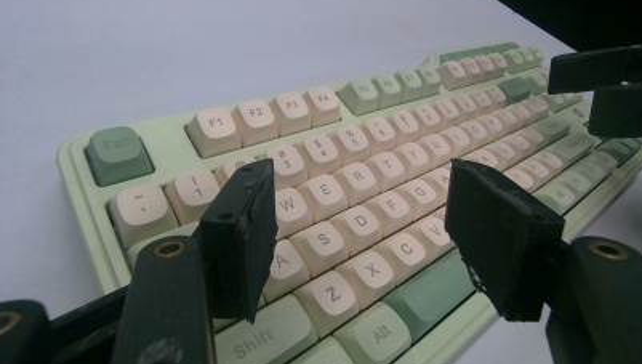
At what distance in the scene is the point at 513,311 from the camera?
0.07 metres

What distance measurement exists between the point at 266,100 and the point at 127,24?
0.15 metres

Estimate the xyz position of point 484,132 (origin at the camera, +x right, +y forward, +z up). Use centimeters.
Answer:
(9.8, 20.6, 3.0)

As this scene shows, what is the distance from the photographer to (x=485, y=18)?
440 millimetres

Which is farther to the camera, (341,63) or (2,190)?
(341,63)

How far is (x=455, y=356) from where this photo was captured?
0.14 metres

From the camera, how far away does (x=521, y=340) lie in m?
0.16

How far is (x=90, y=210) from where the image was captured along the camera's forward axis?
119mm

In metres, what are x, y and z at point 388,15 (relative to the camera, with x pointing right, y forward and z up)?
(0.071, 0.365, 0.176)

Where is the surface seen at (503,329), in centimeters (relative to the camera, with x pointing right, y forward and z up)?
(8.4, 15.8, -6.8)

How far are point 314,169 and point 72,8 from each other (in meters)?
0.22

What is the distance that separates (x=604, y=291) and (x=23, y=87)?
24.5 centimetres

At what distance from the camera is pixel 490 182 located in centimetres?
7.3

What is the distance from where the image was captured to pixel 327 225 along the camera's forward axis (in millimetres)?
135

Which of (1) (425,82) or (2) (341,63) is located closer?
(1) (425,82)

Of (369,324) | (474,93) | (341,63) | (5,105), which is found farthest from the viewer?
(341,63)

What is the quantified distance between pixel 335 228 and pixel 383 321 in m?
0.04

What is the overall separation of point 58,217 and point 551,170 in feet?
0.82

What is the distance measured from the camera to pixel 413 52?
1.071ft

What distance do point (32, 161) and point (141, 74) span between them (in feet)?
0.27

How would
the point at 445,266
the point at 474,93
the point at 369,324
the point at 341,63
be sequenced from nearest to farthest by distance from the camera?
the point at 369,324 → the point at 445,266 → the point at 474,93 → the point at 341,63

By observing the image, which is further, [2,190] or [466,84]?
[466,84]

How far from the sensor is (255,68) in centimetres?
24.6
